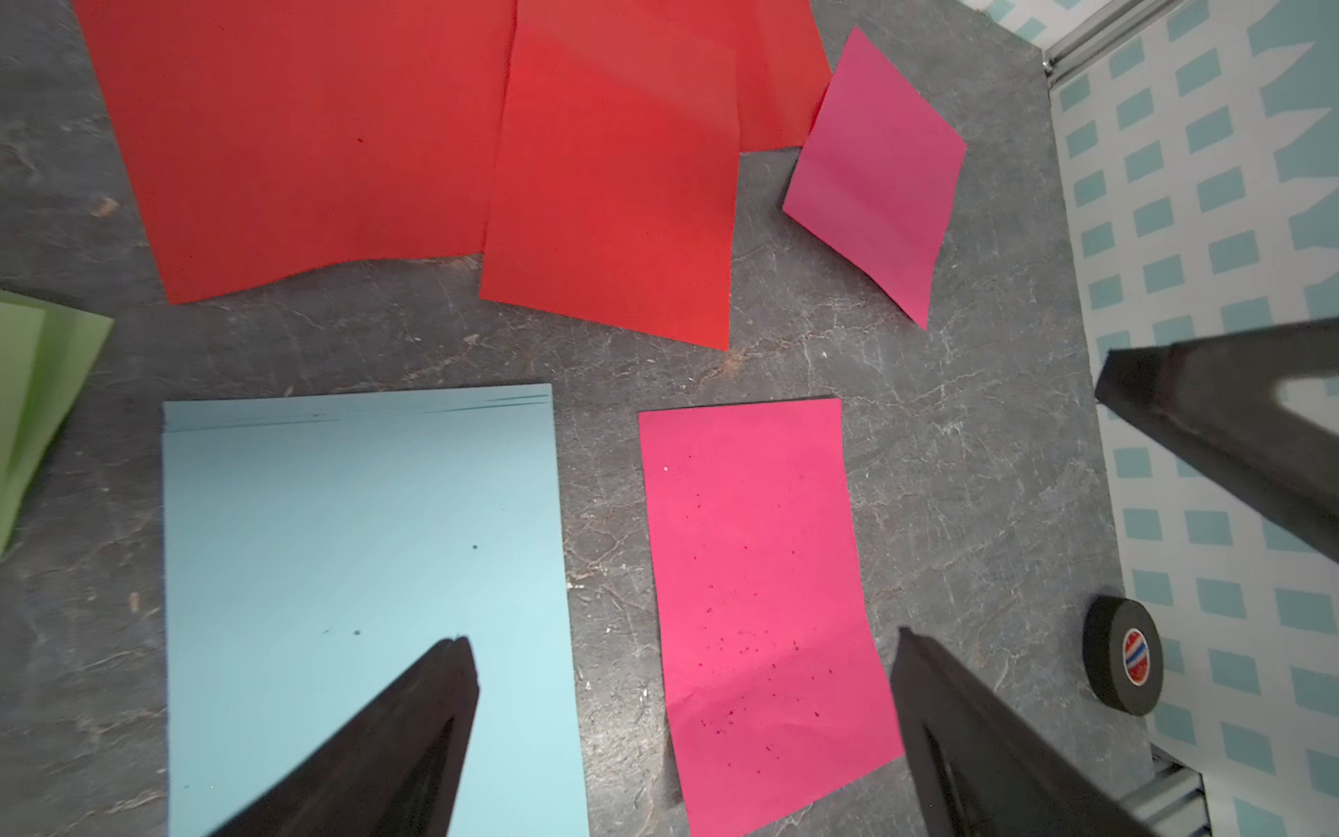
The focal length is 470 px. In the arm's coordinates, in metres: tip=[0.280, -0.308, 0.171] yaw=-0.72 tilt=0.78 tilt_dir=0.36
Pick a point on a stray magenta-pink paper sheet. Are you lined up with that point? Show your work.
Stray magenta-pink paper sheet: pixel (878, 174)
Where the gripper would land if lowered straight down: (545, 576)
Offset right in the picture: about 0.248 m
Offset up in the picture: about 0.276 m
Picture right, in the arm's axes = (cos(yaw), sin(yaw)) = (cos(-0.72), sin(-0.72)) = (0.752, -0.659)
Picture up, in the arm's axes = (-sin(yaw), cos(yaw)) = (0.659, 0.752)
Move = offset right * picture right + offset up * picture up = 0.248 * (0.752, -0.659) + 0.276 * (0.659, 0.752) = (0.368, 0.044) m
Goal = tip + move = (0.280, -0.308) + (0.368, 0.044) = (0.648, -0.264) m
Length of the move = sqrt(0.368^2 + 0.044^2) = 0.371 m
Lined up (within 0.02 m)? 0.371 >= 0.02, so no
